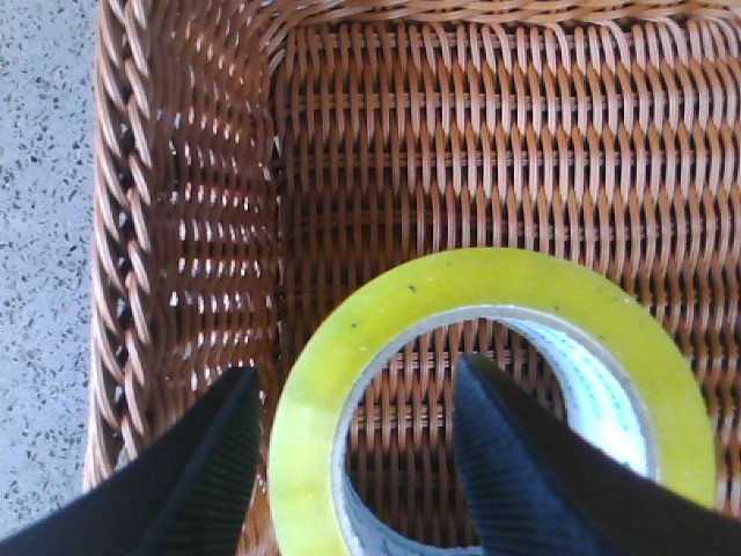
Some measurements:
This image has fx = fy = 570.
Estimate how far from the lens the tape at x=493, y=348 is.
Maybe 19.6 centimetres.

how far left or right do the fingers have to go to be in line with the tape at x=493, y=348
4.4 centimetres to the right to line up with the tape at x=493, y=348.

